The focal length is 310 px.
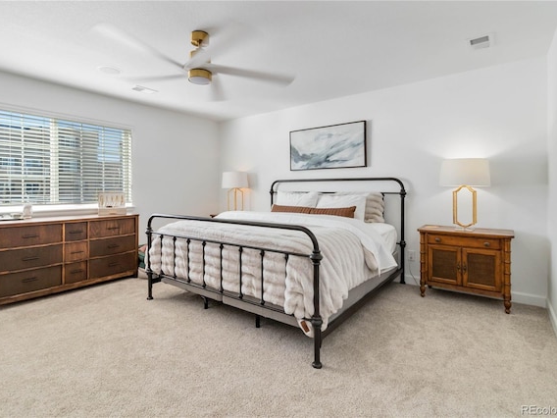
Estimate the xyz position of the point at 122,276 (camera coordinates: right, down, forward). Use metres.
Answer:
(-2.02, 0.87, 3.97)

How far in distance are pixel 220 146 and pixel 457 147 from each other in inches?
156

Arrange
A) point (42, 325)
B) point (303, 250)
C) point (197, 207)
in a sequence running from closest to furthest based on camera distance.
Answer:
point (303, 250) → point (42, 325) → point (197, 207)

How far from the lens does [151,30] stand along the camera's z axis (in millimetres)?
2499

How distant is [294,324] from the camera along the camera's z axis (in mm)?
2185

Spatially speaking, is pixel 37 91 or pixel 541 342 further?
pixel 37 91

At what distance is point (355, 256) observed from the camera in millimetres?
2574

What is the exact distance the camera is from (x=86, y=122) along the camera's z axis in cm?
406

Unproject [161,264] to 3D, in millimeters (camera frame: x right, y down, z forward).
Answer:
(-1230, 580, 3235)

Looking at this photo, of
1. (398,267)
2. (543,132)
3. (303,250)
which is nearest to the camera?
(303,250)

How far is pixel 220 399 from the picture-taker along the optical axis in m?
1.71

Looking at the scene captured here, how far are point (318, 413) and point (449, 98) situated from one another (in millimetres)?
3508

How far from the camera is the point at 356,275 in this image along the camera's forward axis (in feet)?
8.28

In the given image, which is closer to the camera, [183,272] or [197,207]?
[183,272]

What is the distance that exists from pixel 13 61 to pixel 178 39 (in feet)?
6.04

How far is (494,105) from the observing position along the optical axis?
3351 mm

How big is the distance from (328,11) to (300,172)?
2730 mm

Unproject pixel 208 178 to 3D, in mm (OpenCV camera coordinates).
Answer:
(-1306, -574, 5753)

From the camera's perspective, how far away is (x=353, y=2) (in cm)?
219

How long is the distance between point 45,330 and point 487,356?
3378 millimetres

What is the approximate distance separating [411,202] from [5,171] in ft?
15.5

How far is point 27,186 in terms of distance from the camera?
3583 millimetres

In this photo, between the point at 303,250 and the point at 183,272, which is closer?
the point at 303,250
